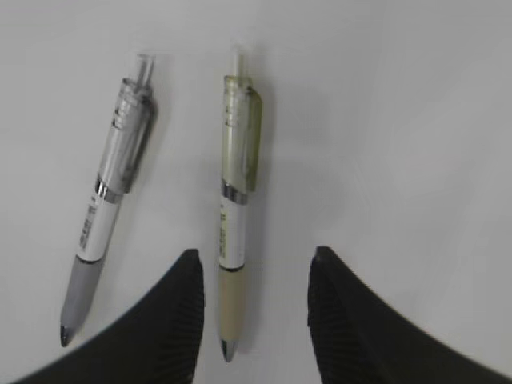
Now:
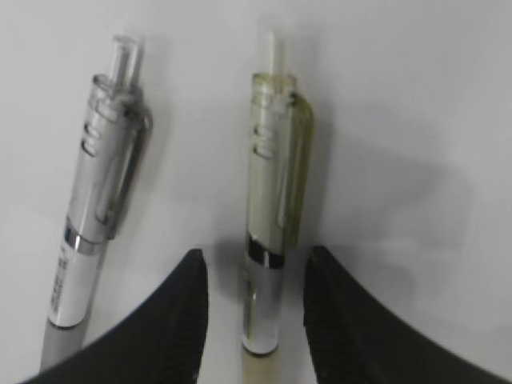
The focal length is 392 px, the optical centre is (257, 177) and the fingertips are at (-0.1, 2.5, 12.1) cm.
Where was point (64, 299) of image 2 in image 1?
[91, 239]
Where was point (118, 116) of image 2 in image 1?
[138, 103]
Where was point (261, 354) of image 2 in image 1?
[232, 268]
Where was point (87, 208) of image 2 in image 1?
[113, 167]
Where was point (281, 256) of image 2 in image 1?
[245, 195]
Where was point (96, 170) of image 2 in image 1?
[122, 140]
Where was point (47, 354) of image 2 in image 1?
[73, 284]
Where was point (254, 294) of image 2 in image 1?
[226, 223]
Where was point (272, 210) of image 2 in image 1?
[238, 163]
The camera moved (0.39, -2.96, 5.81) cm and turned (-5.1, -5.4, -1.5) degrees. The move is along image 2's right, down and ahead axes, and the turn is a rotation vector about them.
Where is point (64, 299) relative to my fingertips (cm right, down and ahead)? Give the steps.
Same point in image 1: (91, 239)
Lens distortion: small
With the camera's turn undone = (91, 239) rotated by (5.1, 5.4, 1.5) degrees = (133, 198)
Disparity in y = 198 - 299 = -101 px
Pixels from centre = 198 - 177 = 21 px
Depth = (focal length * move down - pixels from centre * move ahead) / disparity = (392 * (-2.96) - 21 * 5.81) / (-101) = (-1160.32 - 122.01) / (-101) = -1282.33 / (-101) = 12.7 cm
Right of the camera = (x - centre x) * depth / focal length = (64 - 257) * 12.7 / 392 = -6.3 cm
Down from the camera = (y - centre y) * depth / focal length = (299 - 177) * 12.7 / 392 = 4.0 cm
Offset = (right, down, depth) - fingertips = (-6.3, 4.0, 12.7) - (-0.1, 2.5, 12.1) = (-6.2, 1.5, 0.6) cm
Is that point where the fingertips would close? no
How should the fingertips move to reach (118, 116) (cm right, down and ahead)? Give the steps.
Same point in image 1: (138, 103)
Lens distortion: small
With the camera's turn undone = (138, 103) rotated by (5.1, 5.4, 1.5) degrees = (178, 66)
Disparity in x = 178 - 118 = 60 px
Pixels from centre = 178 - 257 = -79 px
Depth = (focal length * move right - pixels from centre * move ahead) / disparity = (392 * 0.39 - (-79) * 5.81) / 60 = (152.88 - (-458.99)) / 60 = 611.87 / 60 = 10.2 cm
Right of the camera = (x - centre x) * depth / focal length = (118 - 257) * 10.2 / 392 = -3.6 cm
Down from the camera = (y - centre y) * depth / focal length = (116 - 177) * 10.2 / 392 = -1.6 cm
Offset = (right, down, depth) - fingertips = (-3.6, -1.6, 10.2) - (-0.1, 2.5, 12.1) = (-3.5, -4.1, -1.9) cm
Is that point where the fingertips would close? no
